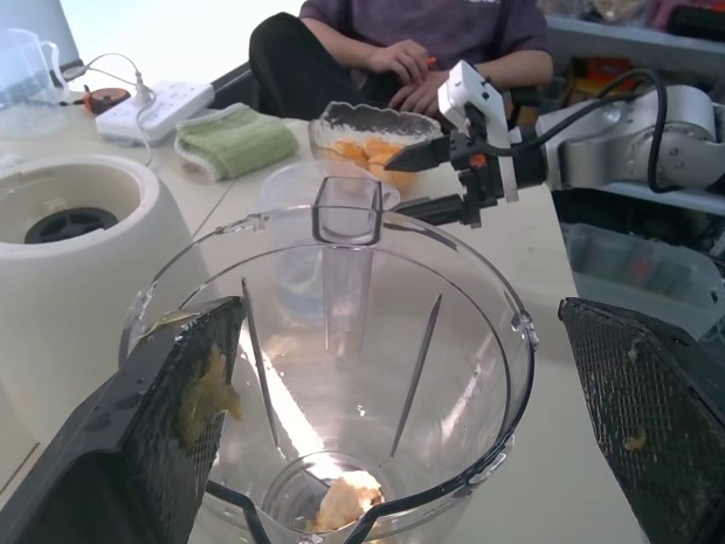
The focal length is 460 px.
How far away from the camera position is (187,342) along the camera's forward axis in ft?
0.241

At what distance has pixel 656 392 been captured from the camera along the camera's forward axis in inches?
2.74

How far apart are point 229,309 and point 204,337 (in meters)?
0.014

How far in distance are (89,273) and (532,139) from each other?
31.9 cm

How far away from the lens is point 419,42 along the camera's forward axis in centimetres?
108.0

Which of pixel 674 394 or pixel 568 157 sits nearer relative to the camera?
pixel 674 394

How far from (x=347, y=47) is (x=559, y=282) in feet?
2.714

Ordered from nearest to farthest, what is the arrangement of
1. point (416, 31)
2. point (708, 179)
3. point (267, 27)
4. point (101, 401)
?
1. point (101, 401)
2. point (708, 179)
3. point (267, 27)
4. point (416, 31)

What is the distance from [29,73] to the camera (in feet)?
1.952

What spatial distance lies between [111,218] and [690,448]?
0.932 ft

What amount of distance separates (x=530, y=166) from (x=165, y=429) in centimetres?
35.8

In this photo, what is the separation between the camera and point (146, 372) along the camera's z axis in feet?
0.217

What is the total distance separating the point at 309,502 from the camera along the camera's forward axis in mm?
270

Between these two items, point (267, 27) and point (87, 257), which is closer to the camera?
point (87, 257)

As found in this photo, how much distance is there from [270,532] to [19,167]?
266 millimetres

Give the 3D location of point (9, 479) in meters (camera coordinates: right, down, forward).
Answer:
(-0.216, 0.127, 0.277)

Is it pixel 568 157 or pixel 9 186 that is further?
pixel 568 157

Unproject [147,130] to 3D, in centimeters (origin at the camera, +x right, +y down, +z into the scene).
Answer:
(-27.6, -18.2, 59.1)

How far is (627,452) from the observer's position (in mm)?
78

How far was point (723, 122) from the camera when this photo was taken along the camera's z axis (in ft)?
1.080

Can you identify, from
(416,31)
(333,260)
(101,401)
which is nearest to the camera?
(101,401)

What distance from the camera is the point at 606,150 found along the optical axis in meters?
0.344

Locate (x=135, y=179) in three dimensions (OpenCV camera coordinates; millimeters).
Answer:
(-131, -53, 265)
